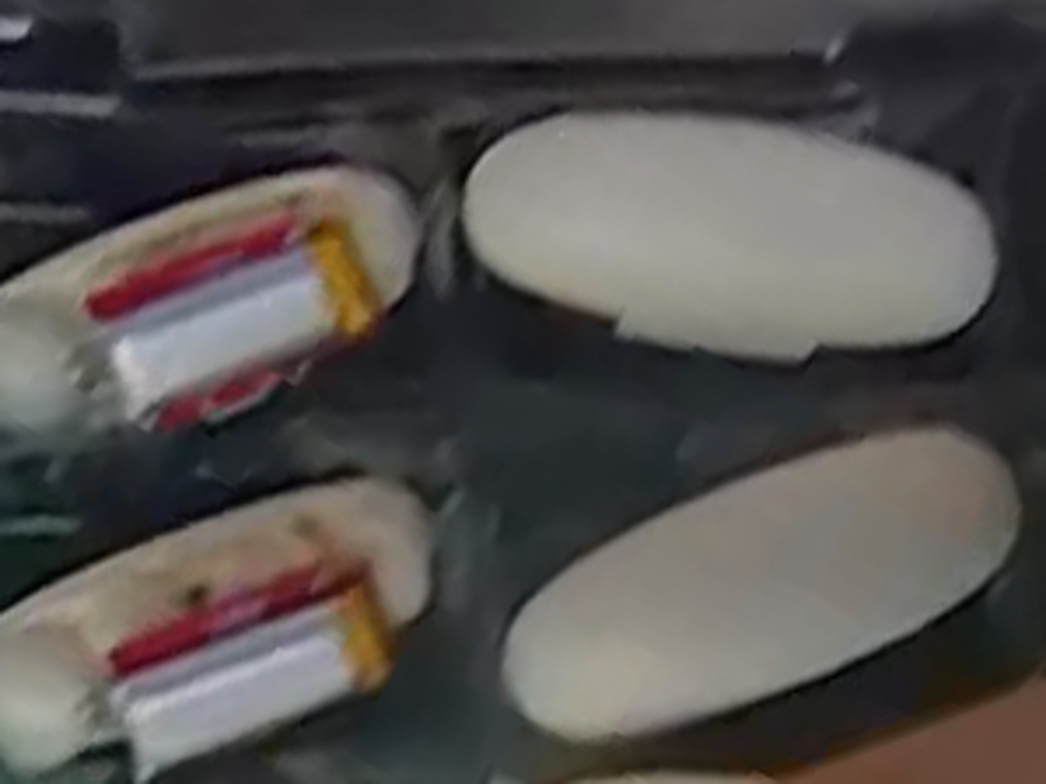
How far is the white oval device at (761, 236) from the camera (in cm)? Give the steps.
Opposite edges: (461, 199), (998, 273)
Physical size ~ 7.2 cm
Size in the image = sqrt((998 - 461)**2 + (273 - 199)**2) = 542 px
Focal length ~ 2210 px
Distance = focal length * physical size / size in the image = 2210 * 7.2 / 542 = 29.4 cm
